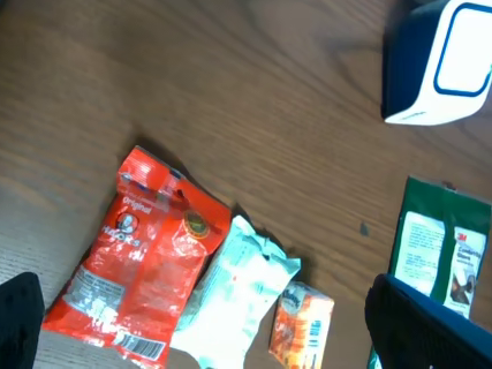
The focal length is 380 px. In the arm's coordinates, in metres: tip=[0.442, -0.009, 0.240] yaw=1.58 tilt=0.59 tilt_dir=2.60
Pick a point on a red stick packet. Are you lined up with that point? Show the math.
Red stick packet: at (119, 309)
Where the gripper would land: (110, 213)
Gap right in the image ≈ 0.007 m
Gap up in the image ≈ -0.075 m
Image right, in the arm's axes = (cos(yaw), sin(yaw)) = (cos(1.58), sin(1.58)) = (-0.009, 1.000)
Image up, in the arm's axes = (-sin(yaw), cos(yaw)) = (-1.000, -0.009)
Move = gap right · image right + gap up · image up = 0.007 · (-0.009, 1.000) + (-0.075) · (-1.000, -0.009) = (0.075, 0.008) m
Goal = tip + move = (0.442, -0.009) + (0.075, 0.008) = (0.517, -0.001) m
Distance to move = √(0.075² + 0.008²) = 0.075 m
Lined up (within 0.02 m)? 0.075 ≥ 0.02, so no
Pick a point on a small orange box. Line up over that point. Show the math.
Small orange box: at (305, 305)
Where the gripper would land: (110, 213)
Gap right in the image ≈ 0.170 m
Gap up in the image ≈ -0.084 m
Image right, in the arm's axes = (cos(yaw), sin(yaw)) = (cos(1.58), sin(1.58)) = (-0.009, 1.000)
Image up, in the arm's axes = (-sin(yaw), cos(yaw)) = (-1.000, -0.009)
Move = gap right · image right + gap up · image up = 0.170 · (-0.009, 1.000) + (-0.084) · (-1.000, -0.009) = (0.082, 0.171) m
Goal = tip + move = (0.442, -0.009) + (0.082, 0.171) = (0.524, 0.162) m
Distance to move = √(0.082² + 0.171²) = 0.190 m
Lined up to begin with (within 0.02 m)? 0.190 ≥ 0.02, so no
